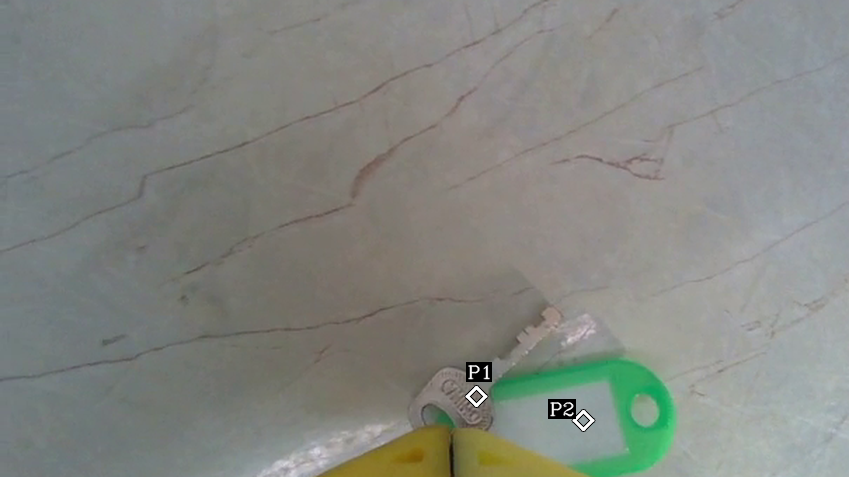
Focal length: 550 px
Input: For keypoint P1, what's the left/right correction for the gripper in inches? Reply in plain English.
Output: Close to 0.2 in right.
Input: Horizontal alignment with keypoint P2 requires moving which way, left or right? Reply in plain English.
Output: For keypoint P2, it's right.
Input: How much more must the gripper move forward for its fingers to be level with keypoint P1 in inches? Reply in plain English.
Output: 0.6 in or so.
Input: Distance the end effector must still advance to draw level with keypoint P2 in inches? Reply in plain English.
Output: 0.8 in in the pointing direction.
